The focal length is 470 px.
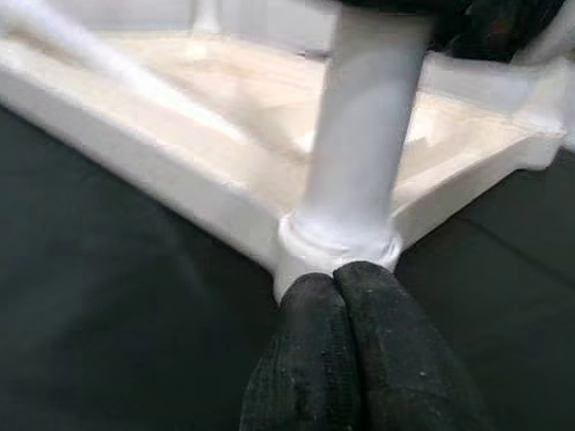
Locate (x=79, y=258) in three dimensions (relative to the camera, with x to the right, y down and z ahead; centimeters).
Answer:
(-9.4, 2.0, 21.7)

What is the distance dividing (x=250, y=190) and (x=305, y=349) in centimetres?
15.4

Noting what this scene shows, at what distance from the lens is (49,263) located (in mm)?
211

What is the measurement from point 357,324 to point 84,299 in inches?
6.05

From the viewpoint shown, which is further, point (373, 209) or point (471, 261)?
point (471, 261)

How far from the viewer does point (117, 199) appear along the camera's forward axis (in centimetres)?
26.8

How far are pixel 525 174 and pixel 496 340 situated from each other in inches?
10.49

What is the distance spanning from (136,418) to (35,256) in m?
0.105

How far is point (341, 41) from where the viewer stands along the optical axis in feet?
0.446

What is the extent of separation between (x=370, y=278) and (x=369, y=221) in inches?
3.31

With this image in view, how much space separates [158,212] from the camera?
0.260 m

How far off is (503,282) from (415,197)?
0.239 feet

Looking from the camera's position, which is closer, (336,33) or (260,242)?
(336,33)

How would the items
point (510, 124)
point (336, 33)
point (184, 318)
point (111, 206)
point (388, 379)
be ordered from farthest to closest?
1. point (510, 124)
2. point (111, 206)
3. point (184, 318)
4. point (336, 33)
5. point (388, 379)

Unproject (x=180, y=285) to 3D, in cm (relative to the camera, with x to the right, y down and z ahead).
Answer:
(-4.7, 3.1, 20.8)

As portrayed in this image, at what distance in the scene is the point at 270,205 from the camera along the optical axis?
20.7 centimetres

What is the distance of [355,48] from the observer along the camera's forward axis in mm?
133

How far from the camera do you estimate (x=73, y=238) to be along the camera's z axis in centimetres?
23.1

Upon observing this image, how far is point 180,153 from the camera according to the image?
24.2 centimetres

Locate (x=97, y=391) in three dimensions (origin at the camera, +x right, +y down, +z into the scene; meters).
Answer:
(-0.061, 0.057, 0.153)

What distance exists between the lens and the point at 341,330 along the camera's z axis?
70 mm

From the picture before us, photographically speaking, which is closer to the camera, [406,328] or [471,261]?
[406,328]

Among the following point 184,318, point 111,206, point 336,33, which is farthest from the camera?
point 111,206
